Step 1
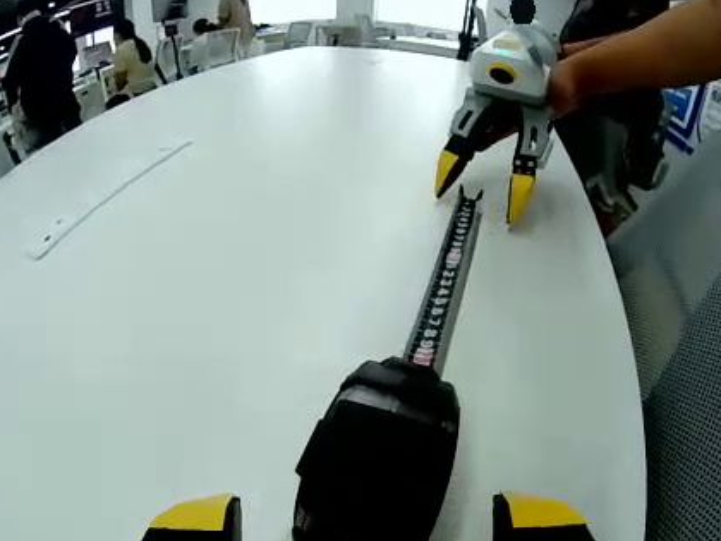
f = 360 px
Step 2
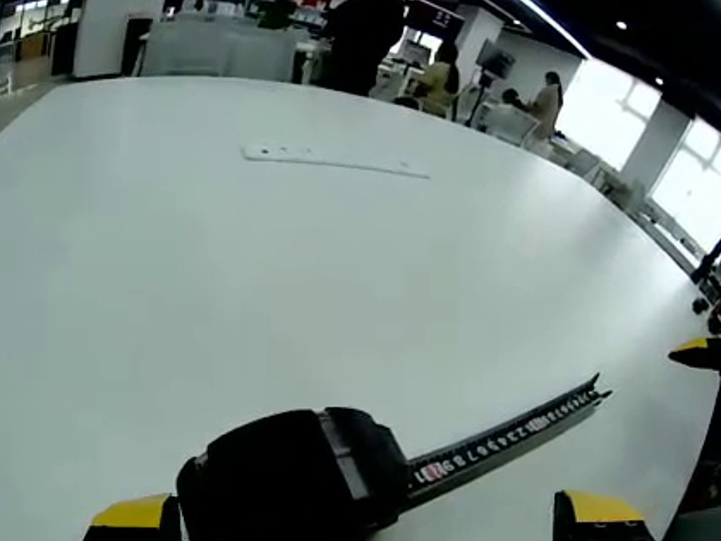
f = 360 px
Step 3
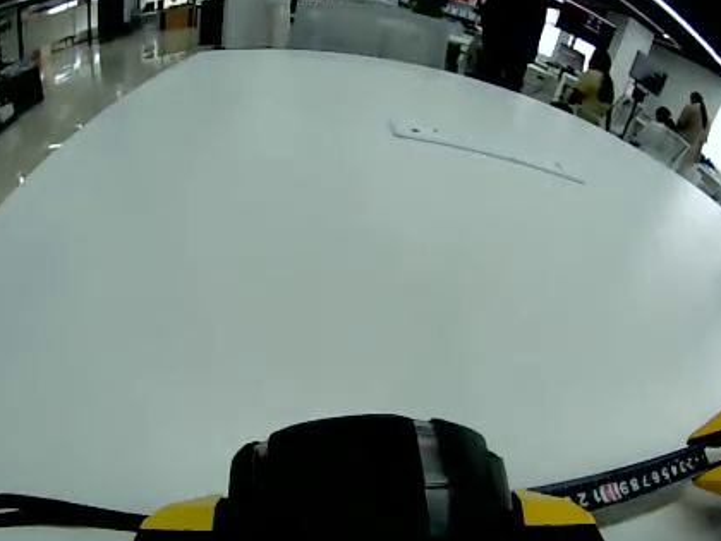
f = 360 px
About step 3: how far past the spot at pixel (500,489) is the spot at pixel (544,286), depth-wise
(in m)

0.182 metres farther.

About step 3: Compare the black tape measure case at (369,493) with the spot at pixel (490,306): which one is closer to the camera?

That would be the black tape measure case at (369,493).

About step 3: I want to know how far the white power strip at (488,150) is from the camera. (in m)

It's roughly 0.449 metres from the lens.

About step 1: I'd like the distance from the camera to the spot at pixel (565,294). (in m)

It's roughly 0.269 metres from the lens.

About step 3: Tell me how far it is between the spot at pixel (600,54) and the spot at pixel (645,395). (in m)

Around 3.840 metres, point to point.

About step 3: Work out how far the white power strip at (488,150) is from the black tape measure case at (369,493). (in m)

0.469 metres or so.

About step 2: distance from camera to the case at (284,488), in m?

The case at (284,488) sits about 0.080 metres away.

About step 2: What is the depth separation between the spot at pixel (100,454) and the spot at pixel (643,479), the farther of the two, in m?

Around 0.078 metres deeper.

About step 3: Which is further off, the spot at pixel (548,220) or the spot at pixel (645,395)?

The spot at pixel (548,220), by depth.

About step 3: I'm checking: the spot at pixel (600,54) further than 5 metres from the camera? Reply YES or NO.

NO

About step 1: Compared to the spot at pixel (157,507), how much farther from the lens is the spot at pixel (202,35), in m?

About 2.729 metres further away.

